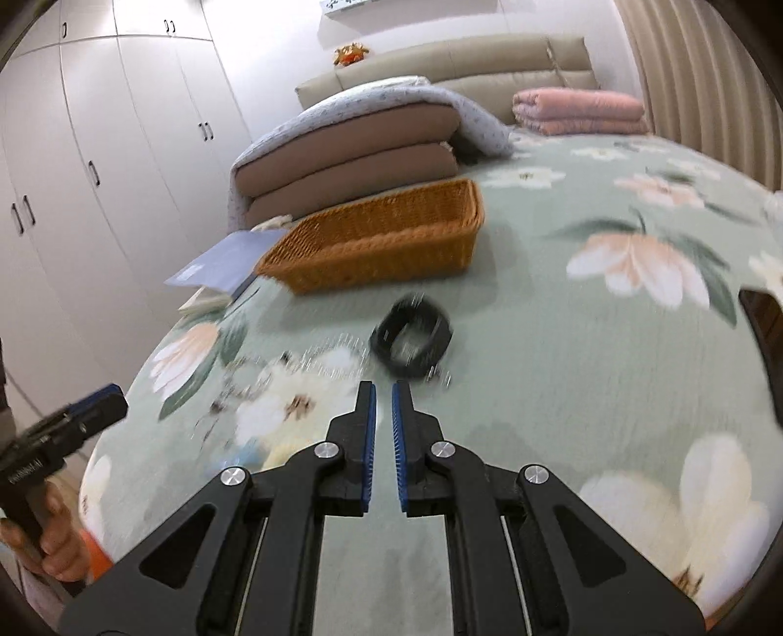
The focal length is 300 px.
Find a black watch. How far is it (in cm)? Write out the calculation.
Location: (417, 312)
Opposite edges: (389, 370), (439, 307)
Size in the image = sqrt((439 - 389)^2 + (370 - 307)^2) = 80 px
True size ≈ 6.1 cm
Distance from the camera = focal length * true size / size in the image = 300 * 6.1 / 80 = 22.9 cm
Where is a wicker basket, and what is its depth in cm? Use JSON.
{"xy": [306, 261], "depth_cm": 32.4}
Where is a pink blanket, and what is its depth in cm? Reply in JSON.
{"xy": [534, 102], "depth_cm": 96.7}
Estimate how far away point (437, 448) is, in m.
0.079
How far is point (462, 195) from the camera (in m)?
0.397
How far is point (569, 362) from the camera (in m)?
0.188
